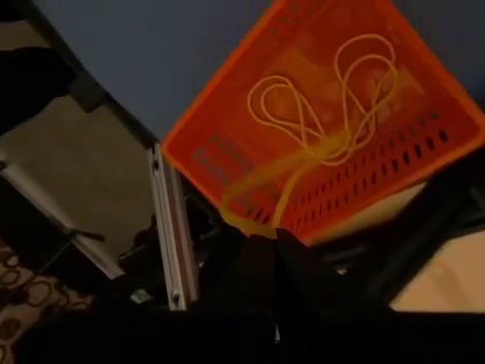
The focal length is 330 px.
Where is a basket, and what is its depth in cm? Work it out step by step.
Location: (421, 92)
Endpoints: (218, 207), (420, 38)
Span in the image = √((420 - 218)² + (207 - 38)²) = 263 px
Physical span ≈ 15.0 cm
Depth = focal length × physical span / span in the image = 330 × 15.0 / 263 = 18.8 cm
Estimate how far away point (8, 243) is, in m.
1.57
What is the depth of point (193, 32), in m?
0.22
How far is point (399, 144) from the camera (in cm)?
20.1
